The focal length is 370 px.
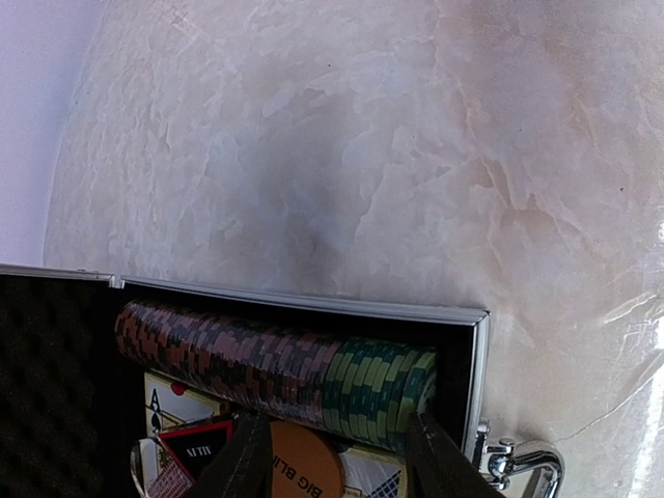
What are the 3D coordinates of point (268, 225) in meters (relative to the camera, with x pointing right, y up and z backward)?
(-0.034, 0.013, -0.193)

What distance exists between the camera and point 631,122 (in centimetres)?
11.5

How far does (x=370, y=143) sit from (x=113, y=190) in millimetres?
237

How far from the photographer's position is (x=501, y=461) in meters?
0.103

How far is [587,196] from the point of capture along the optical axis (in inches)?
4.85

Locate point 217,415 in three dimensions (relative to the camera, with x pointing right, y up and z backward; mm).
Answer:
(-54, -77, -153)

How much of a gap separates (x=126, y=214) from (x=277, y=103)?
0.159m

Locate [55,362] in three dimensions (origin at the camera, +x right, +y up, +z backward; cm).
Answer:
(-16.2, -6.6, -16.5)

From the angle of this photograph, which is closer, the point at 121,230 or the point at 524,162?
the point at 524,162

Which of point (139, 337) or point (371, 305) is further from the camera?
point (139, 337)

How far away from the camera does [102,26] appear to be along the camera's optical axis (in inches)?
15.41

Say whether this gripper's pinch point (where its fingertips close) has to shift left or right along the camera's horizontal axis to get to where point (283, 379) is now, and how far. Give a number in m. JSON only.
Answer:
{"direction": "left", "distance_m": 0.019}

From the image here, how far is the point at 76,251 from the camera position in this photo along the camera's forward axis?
0.304 m

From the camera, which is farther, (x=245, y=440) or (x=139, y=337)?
(x=139, y=337)

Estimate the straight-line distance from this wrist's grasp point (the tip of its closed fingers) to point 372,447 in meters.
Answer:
0.043

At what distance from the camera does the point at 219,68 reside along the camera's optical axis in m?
0.234

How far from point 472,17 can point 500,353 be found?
0.162 meters

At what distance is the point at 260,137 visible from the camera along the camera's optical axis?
0.670 feet

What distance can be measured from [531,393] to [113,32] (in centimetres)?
55.3

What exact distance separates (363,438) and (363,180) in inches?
4.44

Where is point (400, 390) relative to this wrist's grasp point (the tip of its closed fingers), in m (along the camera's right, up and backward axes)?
(0.020, 0.007, -0.014)

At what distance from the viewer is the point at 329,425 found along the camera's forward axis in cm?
12.0

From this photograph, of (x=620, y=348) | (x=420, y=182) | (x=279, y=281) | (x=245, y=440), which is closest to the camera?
(x=245, y=440)

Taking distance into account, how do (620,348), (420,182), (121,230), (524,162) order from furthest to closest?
(121,230) > (420,182) > (524,162) > (620,348)

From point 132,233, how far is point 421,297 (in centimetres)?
22.2

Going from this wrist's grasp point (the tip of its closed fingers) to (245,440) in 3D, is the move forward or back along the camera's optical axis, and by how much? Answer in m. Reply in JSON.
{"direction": "back", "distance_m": 0.017}

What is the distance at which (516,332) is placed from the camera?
0.431 feet
